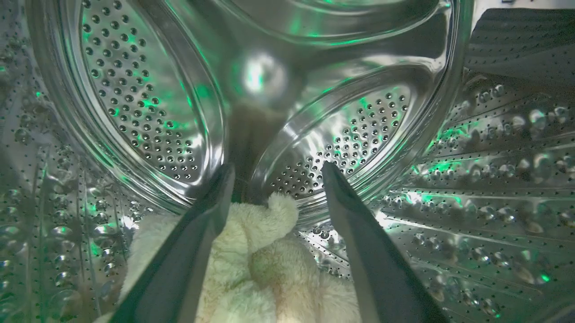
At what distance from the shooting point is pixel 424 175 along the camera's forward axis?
1.066 feet

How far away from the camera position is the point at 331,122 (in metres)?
0.328

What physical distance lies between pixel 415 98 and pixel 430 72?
41mm

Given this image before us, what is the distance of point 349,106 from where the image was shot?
321 millimetres

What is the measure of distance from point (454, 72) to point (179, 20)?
0.369 m

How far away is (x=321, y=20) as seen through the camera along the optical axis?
0.262 metres

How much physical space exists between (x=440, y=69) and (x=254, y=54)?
0.864 ft

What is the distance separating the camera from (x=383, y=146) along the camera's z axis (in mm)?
340

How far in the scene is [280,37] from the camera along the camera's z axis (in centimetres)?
26.9

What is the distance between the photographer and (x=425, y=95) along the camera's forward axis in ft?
1.042

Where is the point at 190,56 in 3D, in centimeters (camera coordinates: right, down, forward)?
(-11.4, -12.3, 26.7)

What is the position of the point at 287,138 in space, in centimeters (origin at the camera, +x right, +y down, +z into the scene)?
(0.6, -2.6, 33.1)

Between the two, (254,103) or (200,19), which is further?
(254,103)

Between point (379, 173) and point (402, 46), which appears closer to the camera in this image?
point (402, 46)

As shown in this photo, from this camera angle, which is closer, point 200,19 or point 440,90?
point 200,19

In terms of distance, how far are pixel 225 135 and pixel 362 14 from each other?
236mm

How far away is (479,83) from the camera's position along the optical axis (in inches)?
10.95

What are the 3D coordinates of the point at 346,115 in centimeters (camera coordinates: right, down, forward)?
(9.4, -6.0, 32.6)

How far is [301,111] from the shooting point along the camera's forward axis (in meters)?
0.319

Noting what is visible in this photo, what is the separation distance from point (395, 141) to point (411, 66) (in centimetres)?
11.1

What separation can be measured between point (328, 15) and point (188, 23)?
0.164 m
